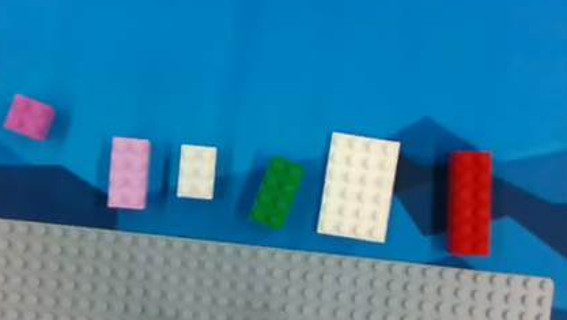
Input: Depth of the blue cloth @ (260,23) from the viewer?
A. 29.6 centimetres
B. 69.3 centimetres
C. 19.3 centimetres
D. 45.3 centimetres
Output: A.
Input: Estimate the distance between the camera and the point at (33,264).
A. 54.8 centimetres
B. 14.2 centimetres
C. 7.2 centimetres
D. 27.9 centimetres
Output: D.
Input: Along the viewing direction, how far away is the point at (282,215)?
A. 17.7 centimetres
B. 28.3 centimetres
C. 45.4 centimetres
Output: B.
